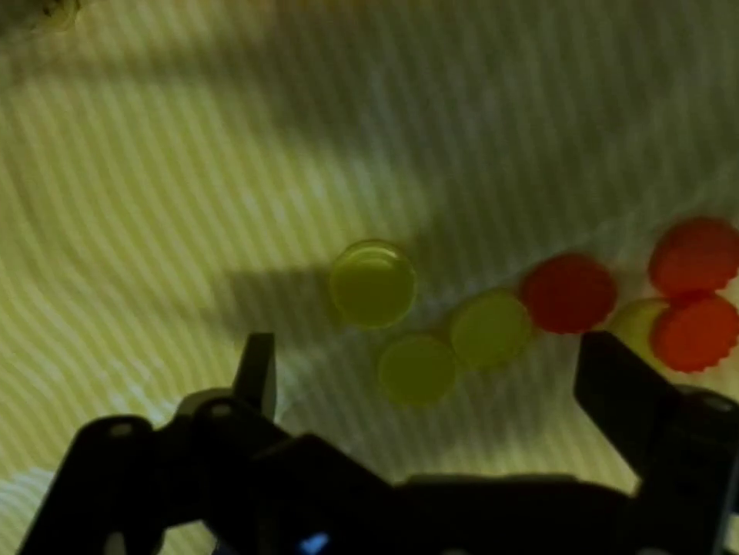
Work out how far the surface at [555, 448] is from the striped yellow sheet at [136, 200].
7.6 inches
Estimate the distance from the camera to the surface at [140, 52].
7.4 inches
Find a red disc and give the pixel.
[569, 293]
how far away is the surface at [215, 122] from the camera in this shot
7.5 inches
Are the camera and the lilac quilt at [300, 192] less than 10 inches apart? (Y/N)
This photo doesn't show any lilac quilt.
